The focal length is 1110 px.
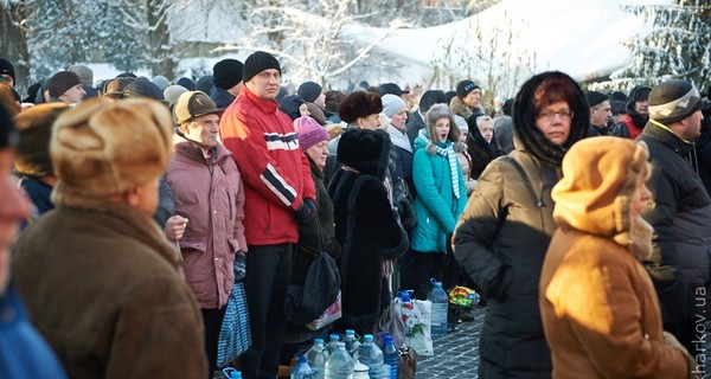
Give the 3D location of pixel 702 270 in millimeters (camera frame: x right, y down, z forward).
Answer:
(2057, 482, 6582)

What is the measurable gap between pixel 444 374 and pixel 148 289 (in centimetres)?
570

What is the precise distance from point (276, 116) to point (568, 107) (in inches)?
114

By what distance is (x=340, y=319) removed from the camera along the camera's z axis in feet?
27.2

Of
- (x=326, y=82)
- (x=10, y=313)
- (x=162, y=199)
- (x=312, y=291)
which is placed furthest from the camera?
(x=326, y=82)

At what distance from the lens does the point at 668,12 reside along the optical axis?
21.3 m

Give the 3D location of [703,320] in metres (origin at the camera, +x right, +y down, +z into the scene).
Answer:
(2.12, 0.80, 6.75)

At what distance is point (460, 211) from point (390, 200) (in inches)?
78.8

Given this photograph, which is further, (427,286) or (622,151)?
(427,286)

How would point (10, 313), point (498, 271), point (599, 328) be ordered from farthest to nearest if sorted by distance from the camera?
point (498, 271)
point (599, 328)
point (10, 313)

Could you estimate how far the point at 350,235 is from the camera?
8.21 metres

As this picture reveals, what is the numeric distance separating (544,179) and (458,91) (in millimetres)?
7750

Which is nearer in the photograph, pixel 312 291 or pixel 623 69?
pixel 312 291

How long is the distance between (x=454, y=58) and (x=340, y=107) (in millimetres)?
15168

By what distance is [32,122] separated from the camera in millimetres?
3992

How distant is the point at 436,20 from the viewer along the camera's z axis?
4772cm

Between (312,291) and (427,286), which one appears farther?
(427,286)

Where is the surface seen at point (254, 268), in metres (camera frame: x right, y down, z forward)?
(-0.68, 0.53, 7.46)

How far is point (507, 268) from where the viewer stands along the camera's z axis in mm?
5043

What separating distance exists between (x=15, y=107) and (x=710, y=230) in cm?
406

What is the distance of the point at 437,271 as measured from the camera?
10.6m

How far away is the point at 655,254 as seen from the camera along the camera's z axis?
650 centimetres

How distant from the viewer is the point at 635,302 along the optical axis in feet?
13.4
